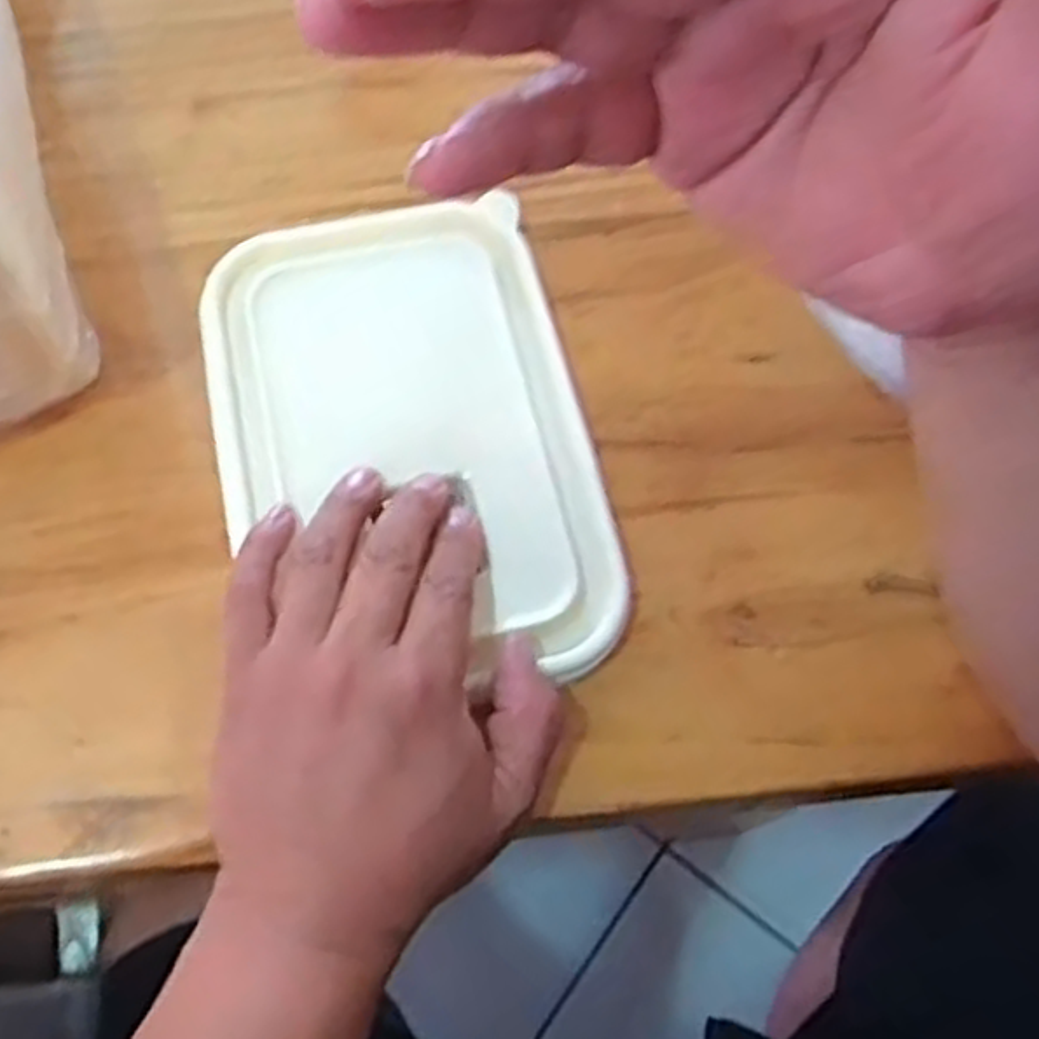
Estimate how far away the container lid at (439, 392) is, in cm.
42.3
